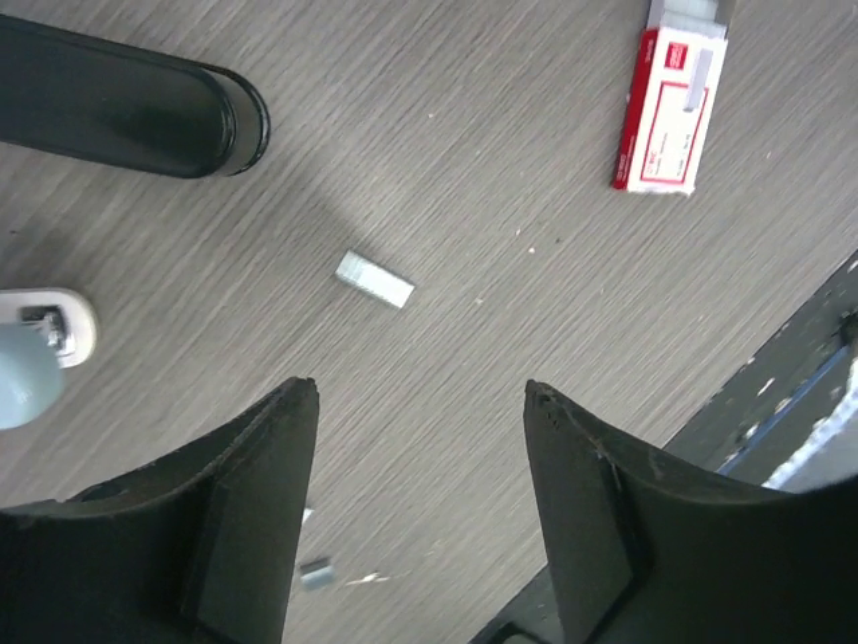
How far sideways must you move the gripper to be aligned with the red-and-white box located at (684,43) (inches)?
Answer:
That's 4.5 in right.
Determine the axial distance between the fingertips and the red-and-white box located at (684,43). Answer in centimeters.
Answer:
Looks like 15.3 cm.
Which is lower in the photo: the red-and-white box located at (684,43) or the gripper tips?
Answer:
In the photo, the gripper tips appear lower than the red-and-white box located at (684,43).
